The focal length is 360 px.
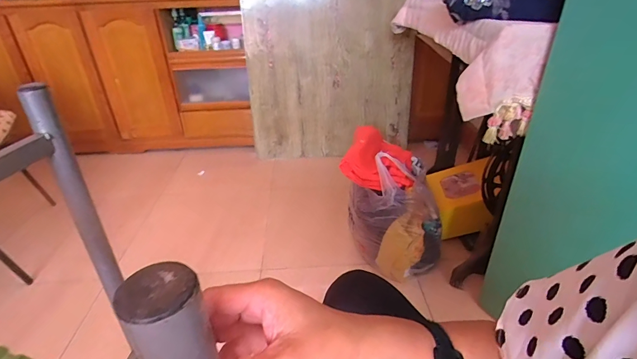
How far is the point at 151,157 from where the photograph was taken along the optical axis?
1.97m

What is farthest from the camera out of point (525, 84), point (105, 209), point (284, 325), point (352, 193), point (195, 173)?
point (195, 173)

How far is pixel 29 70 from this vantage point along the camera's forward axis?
177.6 centimetres

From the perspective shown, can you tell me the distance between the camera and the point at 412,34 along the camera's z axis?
5.384 ft

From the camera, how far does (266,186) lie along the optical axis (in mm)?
1684

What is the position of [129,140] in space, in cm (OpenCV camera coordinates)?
(-106.2, -21.9, 201.3)

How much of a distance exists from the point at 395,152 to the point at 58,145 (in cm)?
102.0

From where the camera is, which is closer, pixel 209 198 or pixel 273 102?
pixel 209 198

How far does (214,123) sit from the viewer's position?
76.49 inches

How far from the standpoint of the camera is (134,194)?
1.71 meters

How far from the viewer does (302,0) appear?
1633 mm

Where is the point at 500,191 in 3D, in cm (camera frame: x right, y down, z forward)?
(53.1, 3.5, 104.4)

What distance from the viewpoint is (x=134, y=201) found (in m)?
1.66

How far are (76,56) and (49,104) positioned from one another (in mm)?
1543

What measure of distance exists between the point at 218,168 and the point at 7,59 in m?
1.14

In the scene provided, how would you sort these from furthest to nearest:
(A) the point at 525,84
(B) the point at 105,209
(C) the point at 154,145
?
(C) the point at 154,145 → (B) the point at 105,209 → (A) the point at 525,84

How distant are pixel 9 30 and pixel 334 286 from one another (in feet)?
6.69

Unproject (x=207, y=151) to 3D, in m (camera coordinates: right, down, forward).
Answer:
(-0.614, -0.153, 1.980)

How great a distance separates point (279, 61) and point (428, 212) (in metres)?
1.08

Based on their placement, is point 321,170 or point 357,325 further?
point 321,170

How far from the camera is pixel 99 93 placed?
6.143ft

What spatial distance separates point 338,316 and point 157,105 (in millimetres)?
1928

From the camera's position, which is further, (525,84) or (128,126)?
(128,126)
